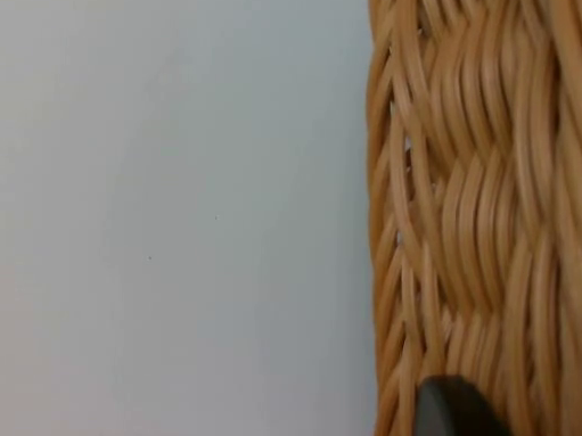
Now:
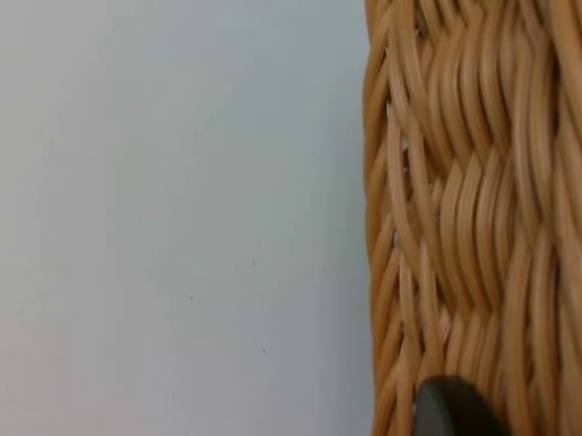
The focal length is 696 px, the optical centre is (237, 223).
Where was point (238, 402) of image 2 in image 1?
[200, 369]
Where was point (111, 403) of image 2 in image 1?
[60, 379]
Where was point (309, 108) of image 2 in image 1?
[267, 54]
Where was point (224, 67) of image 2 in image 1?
[170, 13]
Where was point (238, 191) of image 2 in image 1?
[191, 148]
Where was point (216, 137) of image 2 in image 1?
[164, 90]
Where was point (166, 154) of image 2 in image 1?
[108, 111]
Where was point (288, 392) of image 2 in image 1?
[254, 356]
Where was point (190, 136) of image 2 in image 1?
[134, 90]
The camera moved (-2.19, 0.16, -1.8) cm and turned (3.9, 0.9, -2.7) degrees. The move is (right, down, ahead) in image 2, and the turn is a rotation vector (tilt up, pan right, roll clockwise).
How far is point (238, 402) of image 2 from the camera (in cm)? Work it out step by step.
In image 1: (200, 369)
Lens distortion: small
With the camera's turn undone = (200, 369) rotated by (-3.9, -0.9, 2.7) degrees = (180, 417)
Disparity in x = 180 − 238 = -58 px
Pixels from centre = 180 − 237 = -57 px
Depth = (focal length × move right − pixels from centre × move ahead) / disparity = (696 × (-2.19) − (-57) × (-1.8)) / (-58) = (-1524.24 − 102.6) / (-58) = -1626.84 / (-58) = 28.0 cm
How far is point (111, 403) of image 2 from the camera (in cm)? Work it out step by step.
In image 1: (60, 379)
Lens distortion: small
With the camera's turn undone = (60, 379) rotated by (-3.9, -0.9, 2.7) degrees = (37, 421)
Disparity in x = 37 − 111 = -74 px
Pixels from centre = 37 − 237 = -200 px
Depth = (focal length × move right − pixels from centre × move ahead) / disparity = (696 × (-2.19) − (-200) × (-1.8)) / (-74) = (-1524.24 − 360) / (-74) = -1884.24 / (-74) = 25.5 cm
